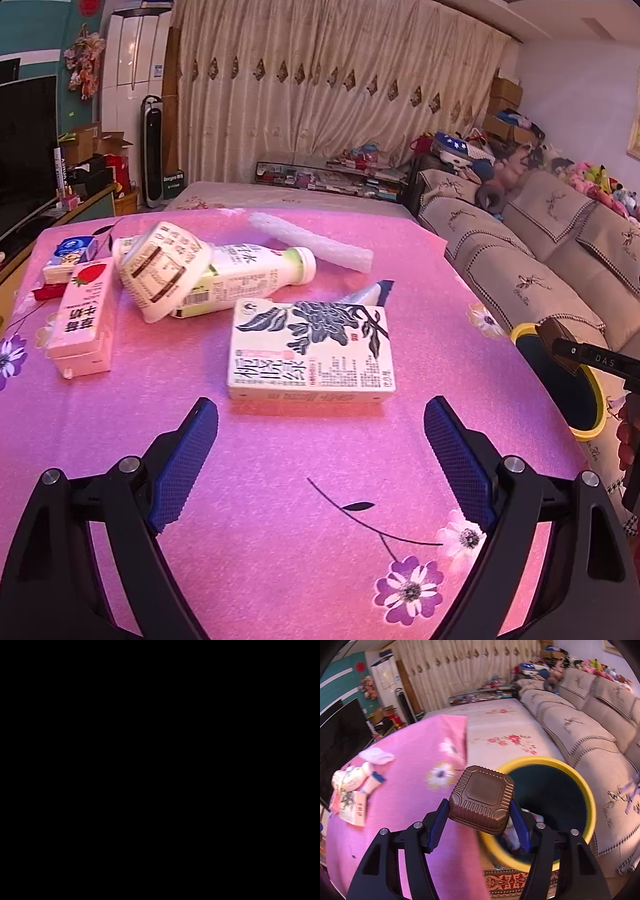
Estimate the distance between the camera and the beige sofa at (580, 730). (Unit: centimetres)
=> roughly 60.0 cm
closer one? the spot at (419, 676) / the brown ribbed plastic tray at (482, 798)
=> the brown ribbed plastic tray at (482, 798)
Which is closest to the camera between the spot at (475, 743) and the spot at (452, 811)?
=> the spot at (452, 811)
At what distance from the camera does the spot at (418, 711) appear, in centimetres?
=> roughly 225.3 cm
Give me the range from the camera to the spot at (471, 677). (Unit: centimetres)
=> roughly 201.2 cm
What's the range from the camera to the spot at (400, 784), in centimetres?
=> roughly 20.7 cm
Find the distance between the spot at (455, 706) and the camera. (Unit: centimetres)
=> roughly 207.7 cm
